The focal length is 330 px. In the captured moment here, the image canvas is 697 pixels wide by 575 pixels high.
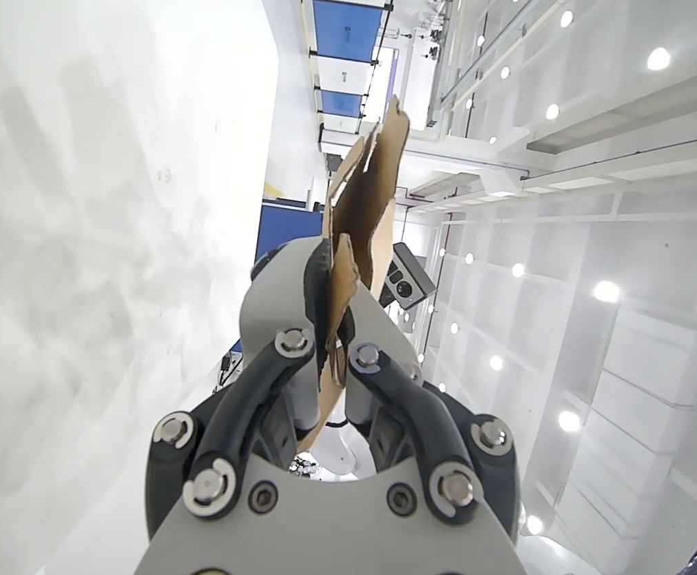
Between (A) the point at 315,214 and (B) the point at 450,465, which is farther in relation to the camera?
(A) the point at 315,214

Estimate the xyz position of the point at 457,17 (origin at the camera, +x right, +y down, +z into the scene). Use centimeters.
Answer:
(210.2, -513.9, 588.8)

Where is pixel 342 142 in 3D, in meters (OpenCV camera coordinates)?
(-0.120, -2.989, 6.597)

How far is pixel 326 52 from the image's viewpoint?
4392 mm

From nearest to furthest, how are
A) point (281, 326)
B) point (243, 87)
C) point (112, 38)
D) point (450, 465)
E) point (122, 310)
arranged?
point (450, 465) → point (281, 326) → point (112, 38) → point (122, 310) → point (243, 87)

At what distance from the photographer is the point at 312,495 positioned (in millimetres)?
62

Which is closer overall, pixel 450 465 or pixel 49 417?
pixel 450 465

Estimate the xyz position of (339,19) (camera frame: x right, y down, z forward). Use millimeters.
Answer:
(-100, -3315, 3787)

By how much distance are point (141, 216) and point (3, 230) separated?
128 millimetres

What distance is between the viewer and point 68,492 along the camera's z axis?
0.721 ft

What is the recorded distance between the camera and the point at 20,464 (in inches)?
6.89

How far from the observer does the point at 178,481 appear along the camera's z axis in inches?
2.60

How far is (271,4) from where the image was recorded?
2.571 m

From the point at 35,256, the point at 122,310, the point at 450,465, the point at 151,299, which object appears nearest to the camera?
the point at 450,465

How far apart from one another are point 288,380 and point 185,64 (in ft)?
1.140

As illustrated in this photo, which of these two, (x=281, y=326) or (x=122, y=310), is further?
(x=122, y=310)

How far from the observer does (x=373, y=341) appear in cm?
9.9

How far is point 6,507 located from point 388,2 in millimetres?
4989

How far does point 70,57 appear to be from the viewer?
0.534ft

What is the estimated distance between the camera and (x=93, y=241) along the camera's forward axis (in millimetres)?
214

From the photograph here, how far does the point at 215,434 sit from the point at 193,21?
0.387 meters

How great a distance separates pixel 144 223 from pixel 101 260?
61mm

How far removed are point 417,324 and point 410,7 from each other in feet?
22.172
